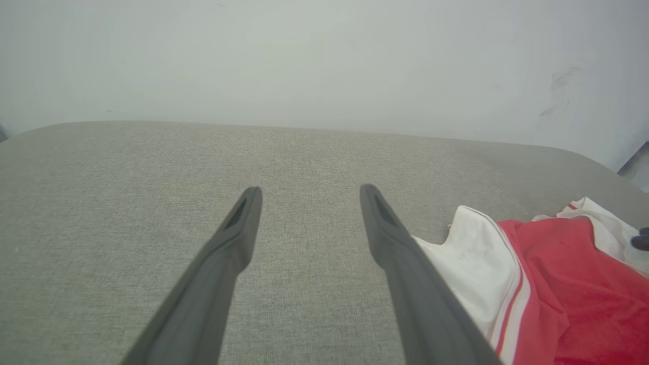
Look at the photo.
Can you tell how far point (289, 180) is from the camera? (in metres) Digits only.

0.296

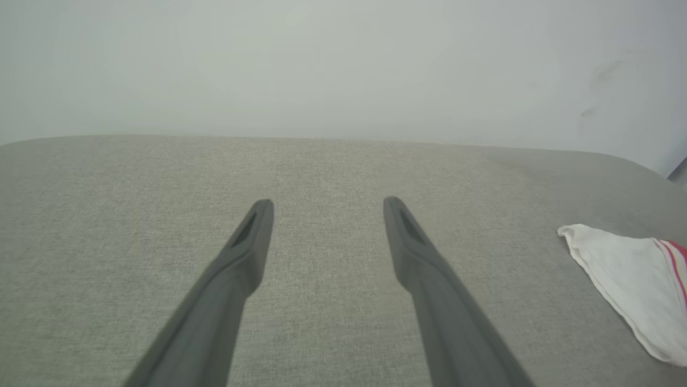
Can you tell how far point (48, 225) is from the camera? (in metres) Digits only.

0.224

